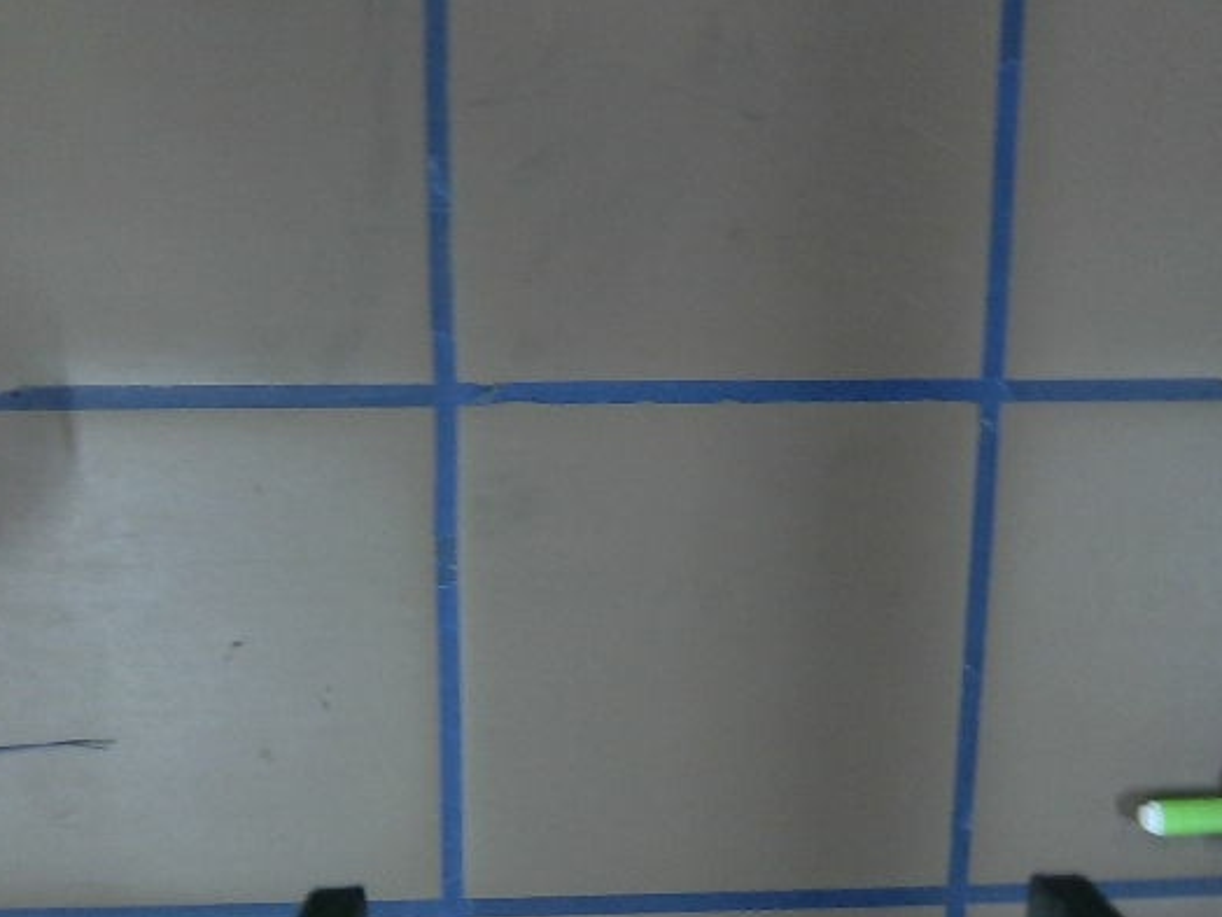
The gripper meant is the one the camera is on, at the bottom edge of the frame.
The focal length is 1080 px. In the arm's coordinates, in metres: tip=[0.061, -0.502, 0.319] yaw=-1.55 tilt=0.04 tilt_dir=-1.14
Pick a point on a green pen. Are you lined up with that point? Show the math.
Green pen: pixel (1183, 817)
Where the gripper would land: (613, 576)
Error right in the image ≈ 0.262 m
Error up in the image ≈ -0.118 m
Image right, in the arm's axes = (cos(yaw), sin(yaw)) = (cos(-1.55), sin(-1.55)) = (0.021, -1.000)
Image up, in the arm's axes = (-sin(yaw), cos(yaw)) = (1.000, 0.021)
Move = error right × image right + error up × image up = 0.262 × (0.021, -1.000) + (-0.118) × (1.000, 0.021) = (-0.112, -0.264) m
Target = tip + move = (0.061, -0.502) + (-0.112, -0.264) = (-0.051, -0.766) m
Length of the move = √((-0.112)² + (-0.264)²) = 0.287 m
Lined up (within 0.02 m)? 0.287 ≥ 0.02, so no
